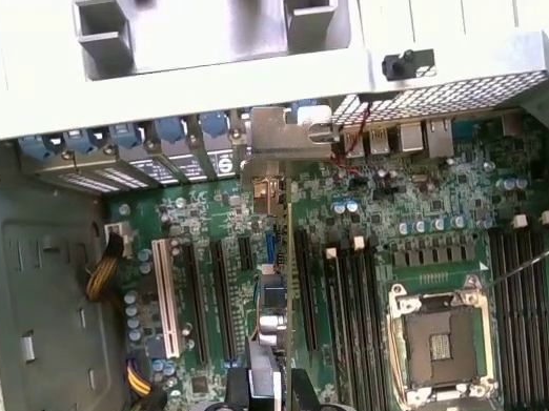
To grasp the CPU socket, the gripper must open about 0.07 m.
